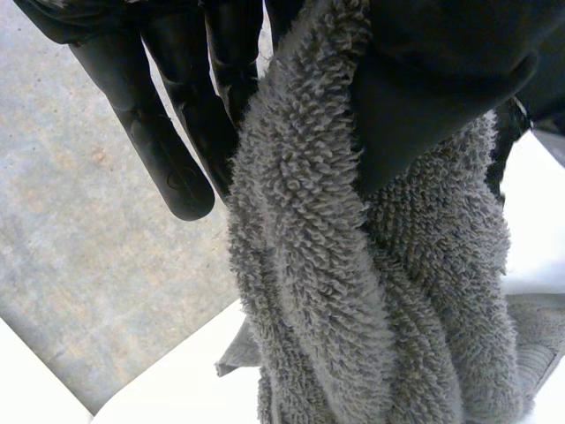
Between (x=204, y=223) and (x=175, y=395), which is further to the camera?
(x=204, y=223)

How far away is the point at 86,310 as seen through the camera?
692 millimetres

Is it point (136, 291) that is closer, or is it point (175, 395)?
point (175, 395)

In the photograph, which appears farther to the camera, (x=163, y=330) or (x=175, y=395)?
(x=163, y=330)

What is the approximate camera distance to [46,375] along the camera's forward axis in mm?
650

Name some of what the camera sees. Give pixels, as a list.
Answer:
- towel (353, 292)

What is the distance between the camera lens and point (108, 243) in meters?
0.697

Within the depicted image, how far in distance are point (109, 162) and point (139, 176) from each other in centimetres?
6.0

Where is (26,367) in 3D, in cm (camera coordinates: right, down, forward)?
(-46.5, 27.6, 62.0)

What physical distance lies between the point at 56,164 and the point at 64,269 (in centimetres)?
20.7

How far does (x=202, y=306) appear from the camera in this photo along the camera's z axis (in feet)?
2.457

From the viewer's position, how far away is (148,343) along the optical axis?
0.724 m

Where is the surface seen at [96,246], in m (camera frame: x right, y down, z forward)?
(-0.375, 0.062, 0.691)

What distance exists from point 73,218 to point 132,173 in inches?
5.63

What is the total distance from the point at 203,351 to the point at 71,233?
0.347 m

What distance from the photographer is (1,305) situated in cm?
64.9

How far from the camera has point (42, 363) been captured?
66.1 cm

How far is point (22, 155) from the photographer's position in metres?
0.652
